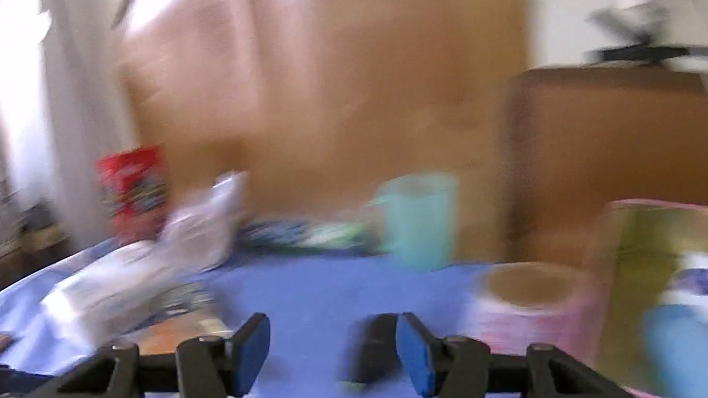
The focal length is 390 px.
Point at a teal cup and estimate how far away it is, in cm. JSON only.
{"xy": [419, 203], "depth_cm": 42.7}
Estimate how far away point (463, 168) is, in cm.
48.3
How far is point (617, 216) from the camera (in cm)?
32.6
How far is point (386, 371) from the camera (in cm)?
27.3
